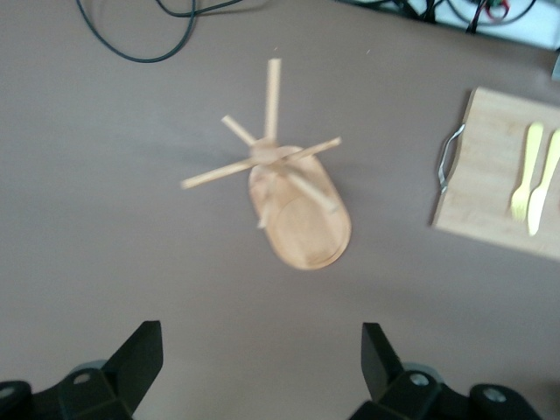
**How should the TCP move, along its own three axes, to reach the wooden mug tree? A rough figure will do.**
Right by 4 centimetres, up by 4 centimetres, forward by 42 centimetres

